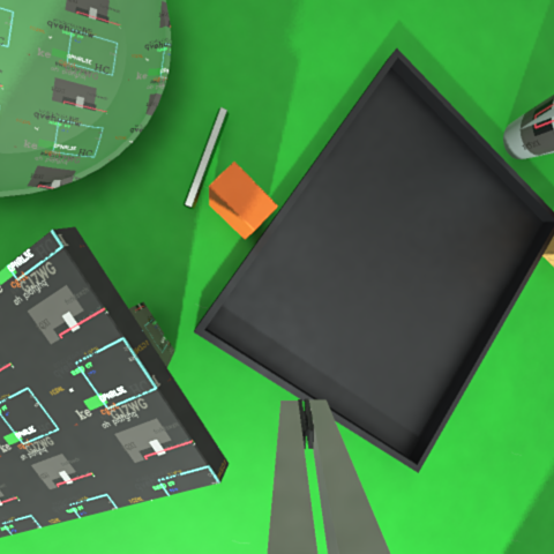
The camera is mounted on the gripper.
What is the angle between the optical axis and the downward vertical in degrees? 13 degrees
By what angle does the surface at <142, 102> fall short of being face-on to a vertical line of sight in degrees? 29 degrees
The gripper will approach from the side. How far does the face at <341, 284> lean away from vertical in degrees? 90 degrees
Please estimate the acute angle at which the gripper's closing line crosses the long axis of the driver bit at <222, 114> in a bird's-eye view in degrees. 70 degrees
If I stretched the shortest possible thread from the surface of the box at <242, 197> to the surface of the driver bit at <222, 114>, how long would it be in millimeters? 9 mm
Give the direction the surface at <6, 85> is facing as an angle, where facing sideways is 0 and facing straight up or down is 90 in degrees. 90 degrees
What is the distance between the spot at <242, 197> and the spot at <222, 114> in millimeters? 91 mm
